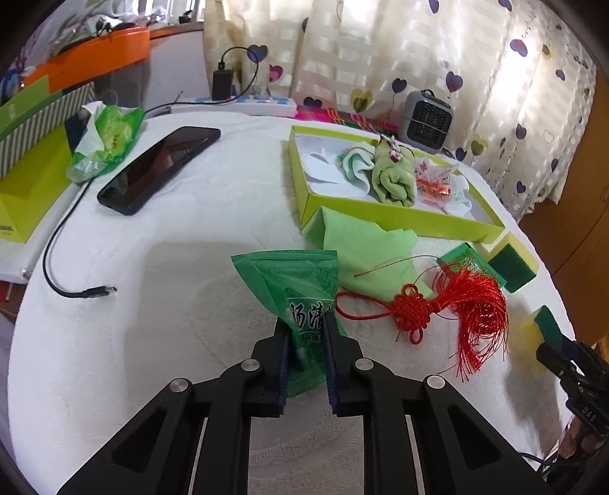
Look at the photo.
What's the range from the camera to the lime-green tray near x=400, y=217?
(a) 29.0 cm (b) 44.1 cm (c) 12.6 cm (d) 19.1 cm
(d)
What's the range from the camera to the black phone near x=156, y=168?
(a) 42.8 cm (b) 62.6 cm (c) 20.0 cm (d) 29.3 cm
(c)
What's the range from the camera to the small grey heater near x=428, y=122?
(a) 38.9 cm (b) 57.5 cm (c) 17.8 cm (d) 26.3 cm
(a)
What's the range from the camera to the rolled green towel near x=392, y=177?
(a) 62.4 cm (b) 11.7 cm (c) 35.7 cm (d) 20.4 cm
(d)
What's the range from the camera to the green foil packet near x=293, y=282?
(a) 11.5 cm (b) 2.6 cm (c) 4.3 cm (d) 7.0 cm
(a)
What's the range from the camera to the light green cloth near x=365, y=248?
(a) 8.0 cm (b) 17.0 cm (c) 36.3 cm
(b)
